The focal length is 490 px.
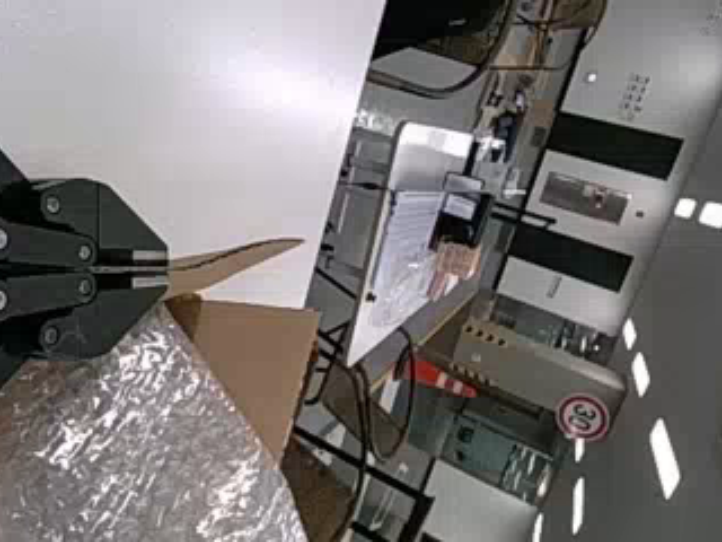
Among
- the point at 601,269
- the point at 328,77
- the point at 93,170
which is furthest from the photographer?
the point at 601,269

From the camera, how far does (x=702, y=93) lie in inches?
330.63

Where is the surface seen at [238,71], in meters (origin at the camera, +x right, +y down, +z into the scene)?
(-0.094, -0.153, 0.373)

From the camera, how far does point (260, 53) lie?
38.6 centimetres

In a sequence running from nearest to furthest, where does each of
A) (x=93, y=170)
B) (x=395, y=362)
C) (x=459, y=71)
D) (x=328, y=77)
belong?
(x=93, y=170) < (x=328, y=77) < (x=459, y=71) < (x=395, y=362)

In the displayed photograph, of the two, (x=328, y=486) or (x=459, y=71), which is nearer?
(x=328, y=486)

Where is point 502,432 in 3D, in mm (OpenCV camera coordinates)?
(3210, 3681, 11085)

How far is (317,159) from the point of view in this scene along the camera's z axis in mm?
516

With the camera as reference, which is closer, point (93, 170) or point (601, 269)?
point (93, 170)

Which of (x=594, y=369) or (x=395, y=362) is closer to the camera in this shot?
(x=395, y=362)

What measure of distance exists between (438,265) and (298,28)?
49.32 inches

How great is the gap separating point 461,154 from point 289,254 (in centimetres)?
104.7

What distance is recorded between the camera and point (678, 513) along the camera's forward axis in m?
4.129

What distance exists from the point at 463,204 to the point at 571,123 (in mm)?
9284

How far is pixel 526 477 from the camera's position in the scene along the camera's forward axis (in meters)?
10.863

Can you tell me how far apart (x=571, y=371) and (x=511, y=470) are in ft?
14.224

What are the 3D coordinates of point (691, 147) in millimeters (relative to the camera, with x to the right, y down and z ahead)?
(5920, -2207, 8627)

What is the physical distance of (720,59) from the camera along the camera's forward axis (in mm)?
8204

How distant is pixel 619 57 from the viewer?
8.871 metres

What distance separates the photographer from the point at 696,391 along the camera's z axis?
15.626 ft

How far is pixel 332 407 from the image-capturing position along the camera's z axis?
6.784 ft

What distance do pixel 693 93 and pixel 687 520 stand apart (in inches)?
297.97

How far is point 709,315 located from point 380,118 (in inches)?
178.55
